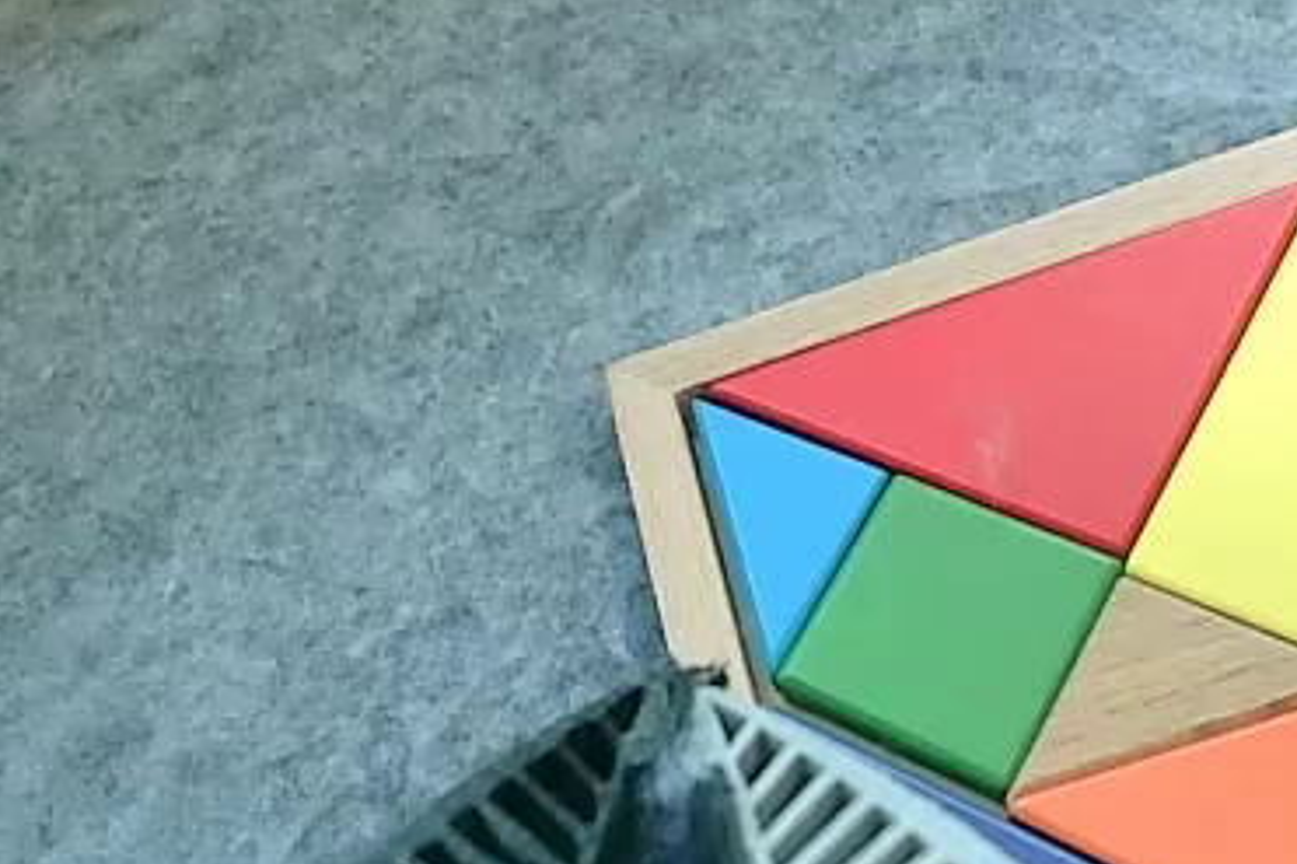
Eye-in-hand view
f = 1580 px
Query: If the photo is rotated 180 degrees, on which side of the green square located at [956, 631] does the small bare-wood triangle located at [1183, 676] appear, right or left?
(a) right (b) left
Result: b
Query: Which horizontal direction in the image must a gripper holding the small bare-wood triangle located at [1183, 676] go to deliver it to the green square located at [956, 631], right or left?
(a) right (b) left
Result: b
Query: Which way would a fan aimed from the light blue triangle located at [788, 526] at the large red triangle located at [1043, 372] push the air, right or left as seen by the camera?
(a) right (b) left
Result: a
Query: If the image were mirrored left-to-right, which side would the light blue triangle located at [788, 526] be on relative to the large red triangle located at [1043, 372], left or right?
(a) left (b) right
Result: b
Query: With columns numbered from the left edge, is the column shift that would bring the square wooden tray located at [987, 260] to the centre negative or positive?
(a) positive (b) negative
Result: b
